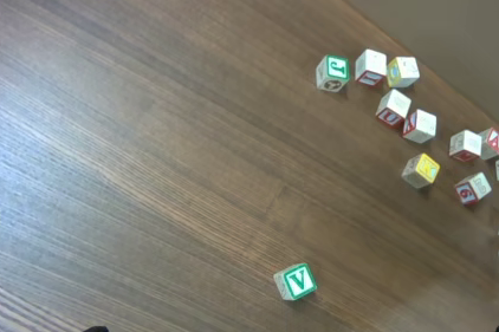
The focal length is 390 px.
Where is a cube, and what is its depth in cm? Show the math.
Position in the image: (295, 278)
Edge pixels: (279, 289), (312, 274)
Apparent size = sqrt((312 - 279)**2 + (289 - 274)**2) = 36 px
Real size ~ 3.7 cm
Depth = focal length * real size / apparent size = 390 * 3.7 / 36 = 40.1 cm
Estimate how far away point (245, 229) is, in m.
0.413
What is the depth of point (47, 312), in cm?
33.2
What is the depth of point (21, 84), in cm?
36.3
